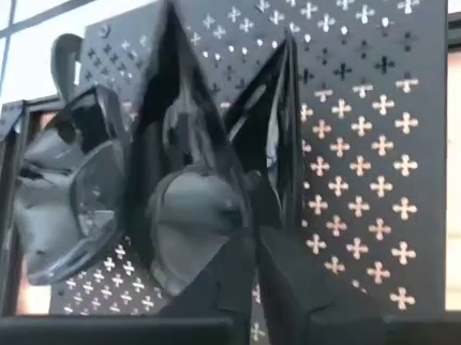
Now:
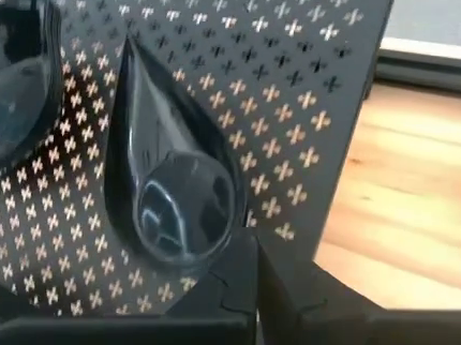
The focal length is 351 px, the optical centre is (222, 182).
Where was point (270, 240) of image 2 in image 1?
on the gripper
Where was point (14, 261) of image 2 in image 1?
hidden
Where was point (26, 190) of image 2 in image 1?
[128, 265]
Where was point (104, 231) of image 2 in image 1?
hidden
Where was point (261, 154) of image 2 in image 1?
[350, 175]
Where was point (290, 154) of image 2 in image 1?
[382, 167]
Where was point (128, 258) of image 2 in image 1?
hidden
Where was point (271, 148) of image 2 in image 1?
[360, 165]
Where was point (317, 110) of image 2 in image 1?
[399, 112]
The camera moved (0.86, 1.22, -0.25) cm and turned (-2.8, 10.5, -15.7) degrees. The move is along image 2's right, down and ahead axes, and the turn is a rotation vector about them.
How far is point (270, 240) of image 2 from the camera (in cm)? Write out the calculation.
Same point in image 1: it moves with the camera, so can't triangulate
Estimated depth: about 9.4 cm
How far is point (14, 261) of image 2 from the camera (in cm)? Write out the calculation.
Same point in image 1: hidden, so can't triangulate
Estimated depth: about 17.8 cm
